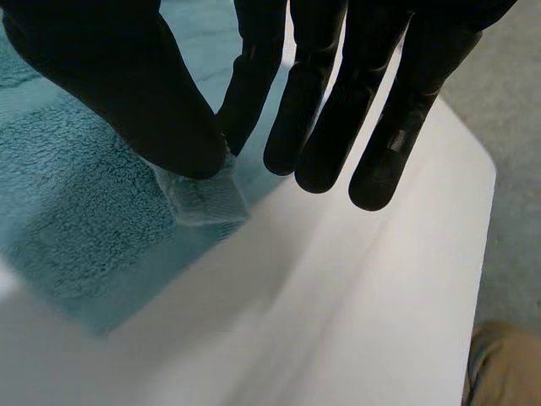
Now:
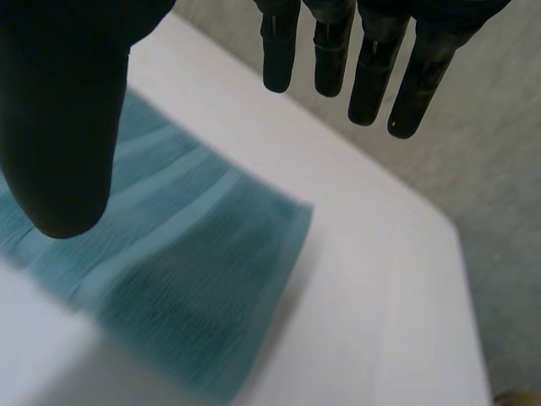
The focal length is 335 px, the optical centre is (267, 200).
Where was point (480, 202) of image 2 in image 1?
[532, 147]
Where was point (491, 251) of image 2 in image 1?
[527, 201]
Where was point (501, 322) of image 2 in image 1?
[515, 273]
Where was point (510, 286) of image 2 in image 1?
[537, 239]
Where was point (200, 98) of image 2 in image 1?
out of view
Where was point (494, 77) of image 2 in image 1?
out of view
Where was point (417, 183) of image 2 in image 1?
[468, 116]
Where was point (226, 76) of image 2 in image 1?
out of view
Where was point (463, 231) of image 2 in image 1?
[504, 175]
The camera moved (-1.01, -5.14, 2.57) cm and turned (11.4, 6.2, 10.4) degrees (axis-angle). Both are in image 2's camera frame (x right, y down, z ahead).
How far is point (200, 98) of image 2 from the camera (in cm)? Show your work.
Match in image 1: out of view, so can't triangulate
Depth by eye ≈ 45.8 cm
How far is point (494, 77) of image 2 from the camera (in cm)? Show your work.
Match in image 1: out of view, so can't triangulate
Depth by eye ≈ 51.4 cm
